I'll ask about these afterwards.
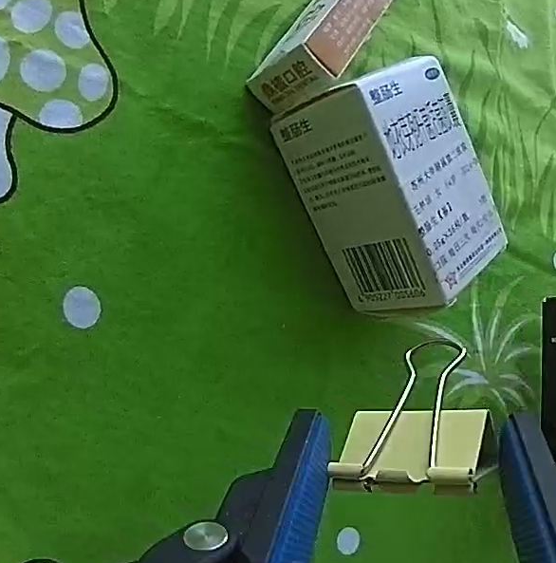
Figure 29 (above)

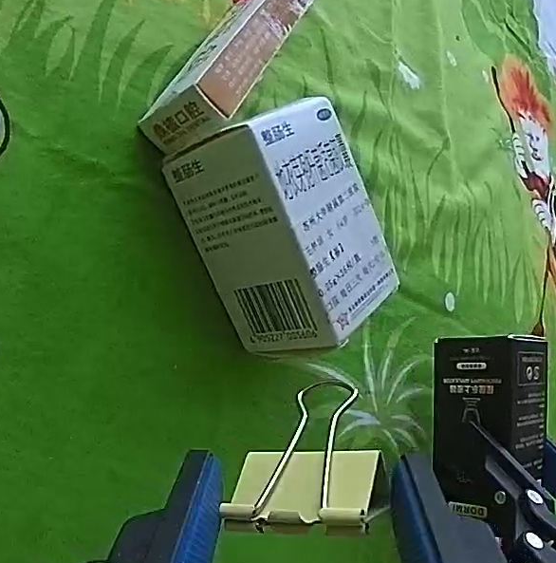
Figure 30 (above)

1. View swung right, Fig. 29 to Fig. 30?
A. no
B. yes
B
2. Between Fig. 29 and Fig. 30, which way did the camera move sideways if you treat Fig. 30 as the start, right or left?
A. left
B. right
A
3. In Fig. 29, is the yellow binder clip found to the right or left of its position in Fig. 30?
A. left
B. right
B
